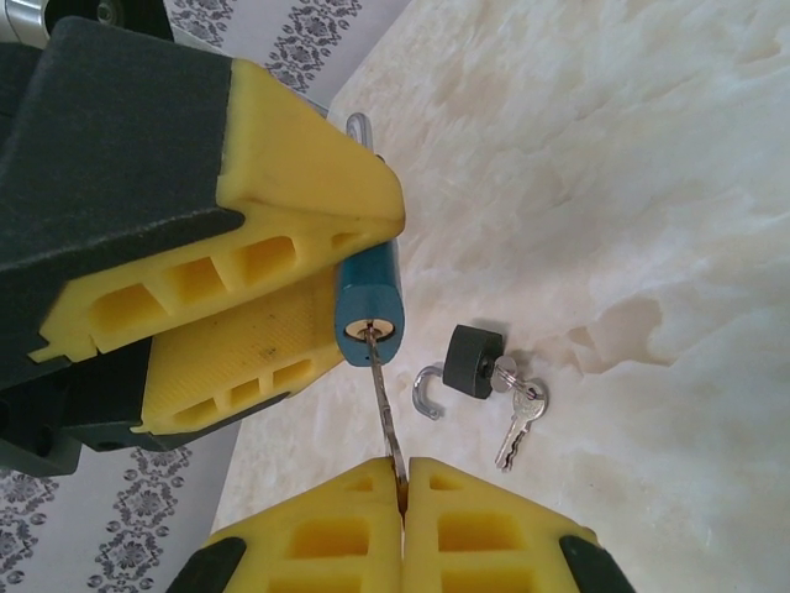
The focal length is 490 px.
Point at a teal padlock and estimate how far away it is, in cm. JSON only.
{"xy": [368, 297], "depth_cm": 9.4}
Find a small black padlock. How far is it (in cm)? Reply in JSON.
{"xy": [475, 361], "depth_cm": 22.5}
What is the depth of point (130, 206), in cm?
6.6
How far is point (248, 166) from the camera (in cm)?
7.3
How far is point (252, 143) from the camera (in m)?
0.076
